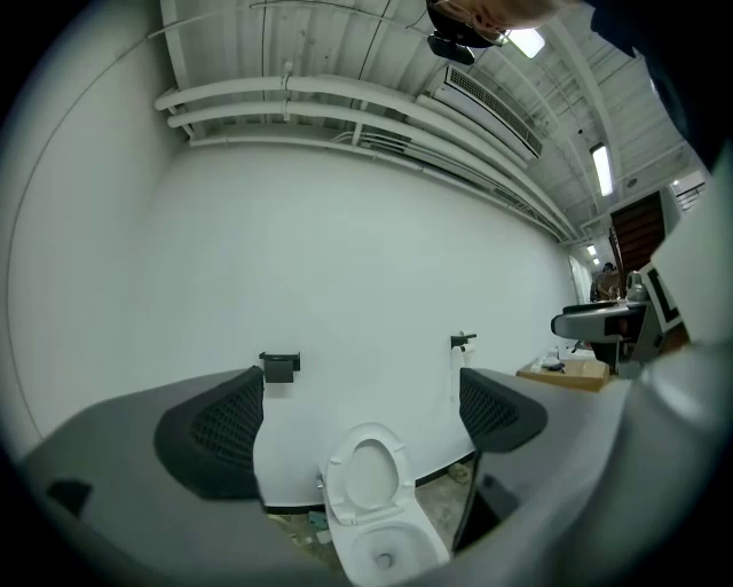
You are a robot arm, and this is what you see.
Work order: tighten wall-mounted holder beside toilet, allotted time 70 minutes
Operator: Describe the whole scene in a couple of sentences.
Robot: A wide fisheye view shows a toilet in front of a plain wall with two dark fixtures mounted on it, inside a room with exposed pipes and strip lights overhead. Gripper jaws reach in from the bottom, part of a person's face shows at the top, and more equipment and a cardboard box are off to the right.
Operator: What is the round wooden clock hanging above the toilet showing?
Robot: There's no clock above the toilet, just bare wall and pipes.
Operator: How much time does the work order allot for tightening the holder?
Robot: 70 minutes
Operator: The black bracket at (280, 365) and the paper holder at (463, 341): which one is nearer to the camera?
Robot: The black bracket
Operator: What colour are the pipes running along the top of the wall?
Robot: White
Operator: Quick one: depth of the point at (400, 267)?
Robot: Approximately 1070 mm
